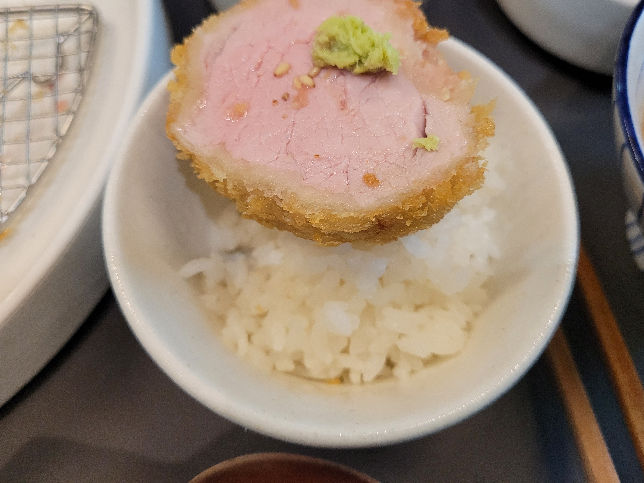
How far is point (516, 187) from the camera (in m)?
0.126
